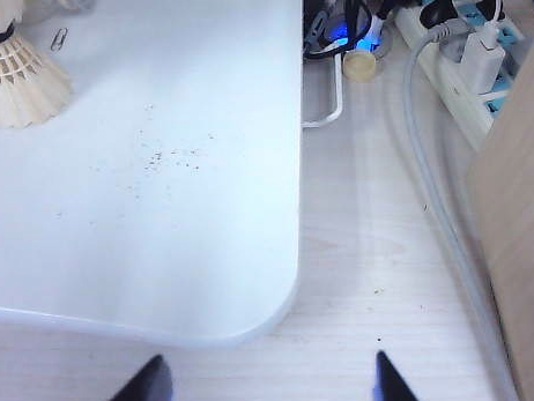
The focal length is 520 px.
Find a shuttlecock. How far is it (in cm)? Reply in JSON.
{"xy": [24, 90], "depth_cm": 34.4}
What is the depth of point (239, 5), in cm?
46.9
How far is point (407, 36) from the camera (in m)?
0.528
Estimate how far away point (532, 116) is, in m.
0.321
